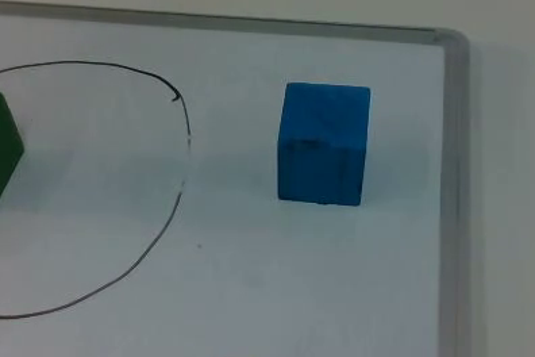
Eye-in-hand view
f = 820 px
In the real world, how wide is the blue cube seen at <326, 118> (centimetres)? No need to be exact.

~5 centimetres.

